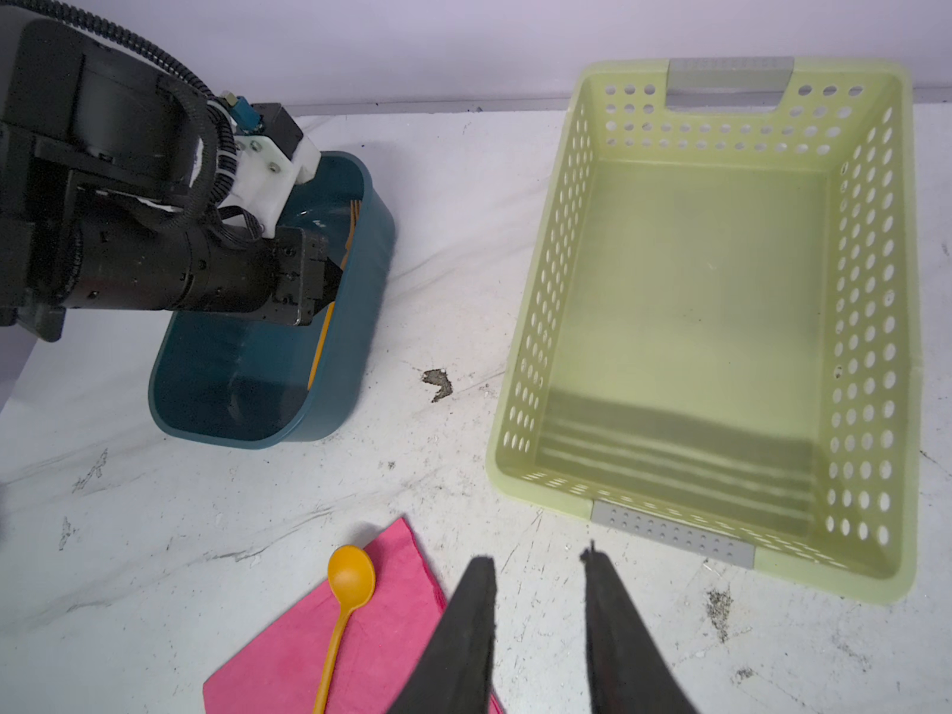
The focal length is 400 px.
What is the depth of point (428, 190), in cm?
40.7
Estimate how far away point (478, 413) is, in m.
0.329
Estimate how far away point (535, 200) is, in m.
0.375
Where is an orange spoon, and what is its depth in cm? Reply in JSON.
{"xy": [348, 569], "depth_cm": 30.0}
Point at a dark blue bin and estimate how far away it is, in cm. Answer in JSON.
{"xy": [229, 395], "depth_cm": 37.7}
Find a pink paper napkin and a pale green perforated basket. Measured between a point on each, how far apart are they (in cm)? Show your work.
Pink paper napkin: at (269, 680), depth ≈ 30.1 cm
Pale green perforated basket: at (713, 375), depth ≈ 29.6 cm
Gap across the image ≈ 39.5 cm
Depth gap = 30.1 - 29.6 = 0.5 cm
Distance = sqrt(gap across the image^2 + depth gap^2) = sqrt(39.5^2 + 0.5^2) = 39.5 cm
